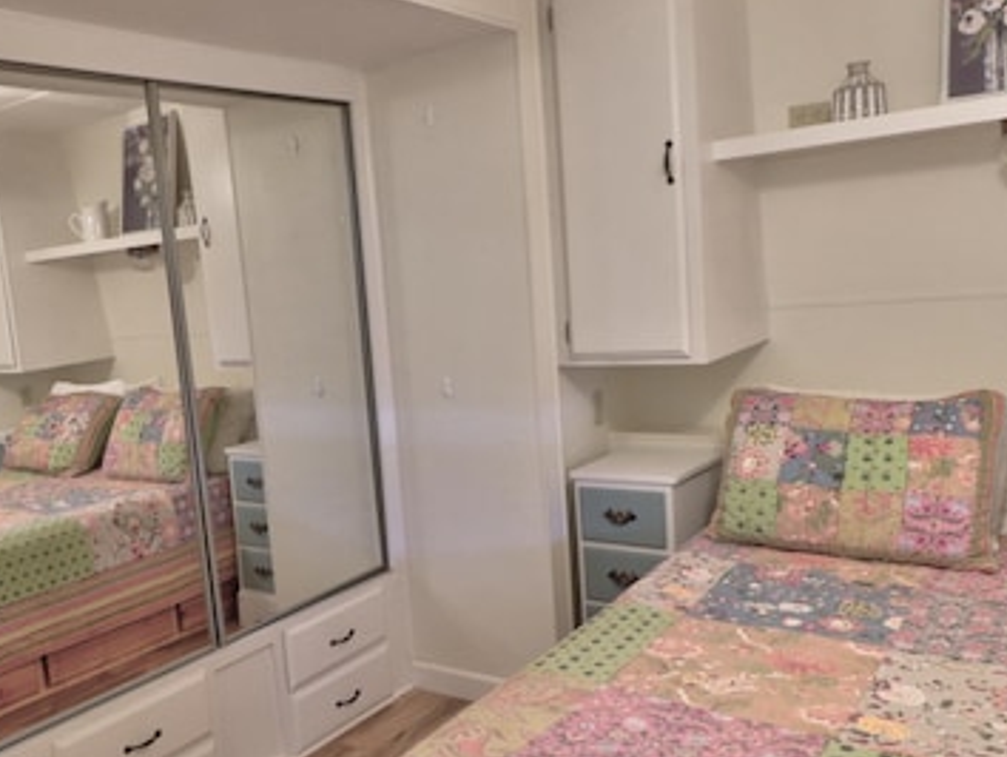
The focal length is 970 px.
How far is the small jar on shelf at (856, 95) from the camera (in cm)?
267.2
